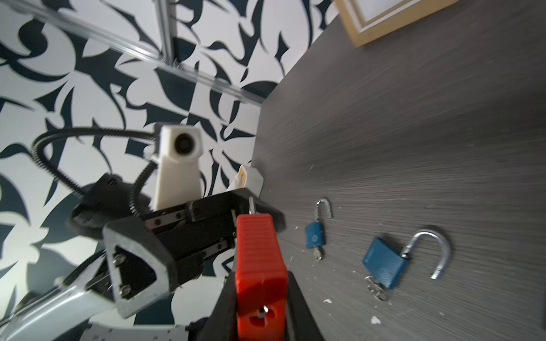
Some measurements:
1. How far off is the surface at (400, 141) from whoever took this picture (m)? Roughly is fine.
0.23 m or so.
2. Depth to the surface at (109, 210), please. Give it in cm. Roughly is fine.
21 cm.
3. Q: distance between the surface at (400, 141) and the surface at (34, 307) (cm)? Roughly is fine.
They're about 55 cm apart.
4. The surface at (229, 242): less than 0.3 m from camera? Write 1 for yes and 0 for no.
1
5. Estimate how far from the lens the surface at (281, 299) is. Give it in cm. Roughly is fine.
Close to 7 cm.
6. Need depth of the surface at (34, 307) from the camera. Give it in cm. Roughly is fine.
That's 28 cm.
